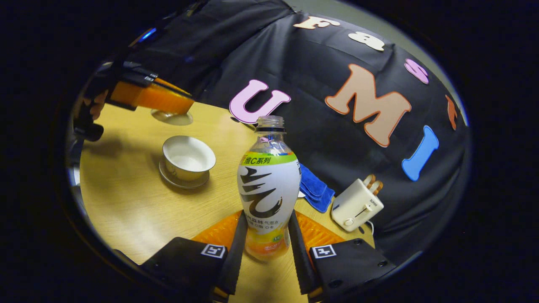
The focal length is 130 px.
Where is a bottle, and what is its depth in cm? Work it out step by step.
Position in the image: (268, 169)
Endpoints: (238, 188), (299, 188)
Span in the image = 299 - 238 = 61 px
Real span ≈ 4.8 cm
Distance from the camera = focal length × real span / span in the image = 130 × 4.8 / 61 = 10.2 cm
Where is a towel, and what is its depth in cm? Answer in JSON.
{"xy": [318, 192], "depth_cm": 46.0}
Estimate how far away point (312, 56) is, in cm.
51.9
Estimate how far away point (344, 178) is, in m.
0.565
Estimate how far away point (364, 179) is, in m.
0.513
